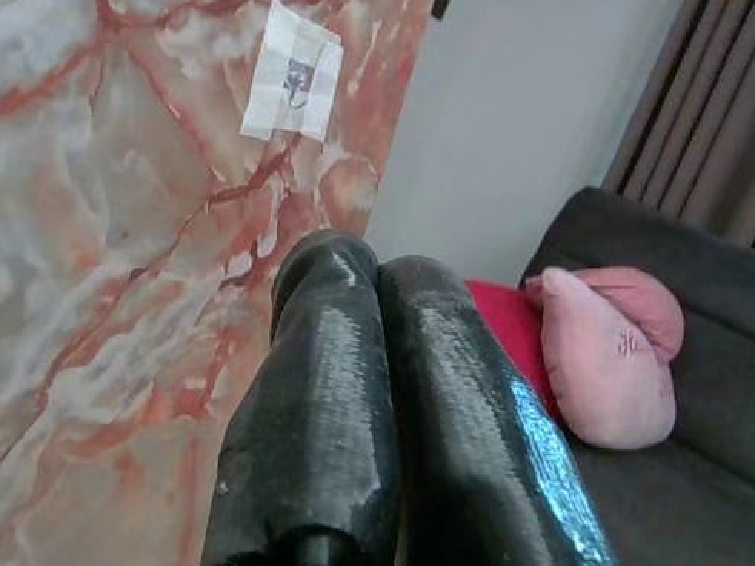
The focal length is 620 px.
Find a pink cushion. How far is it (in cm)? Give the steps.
Location: (615, 368)
Edges: (547, 370), (649, 343)
Size in the image = √((649 − 547)² + (370 − 343)²) = 106 px
Actual size ≈ 16.3 cm
Depth = focal length × actual size / size in the image = 620 × 16.3 / 106 = 95.3 cm
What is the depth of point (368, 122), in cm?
60.4
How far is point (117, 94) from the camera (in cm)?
38.4
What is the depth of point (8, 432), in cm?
40.5
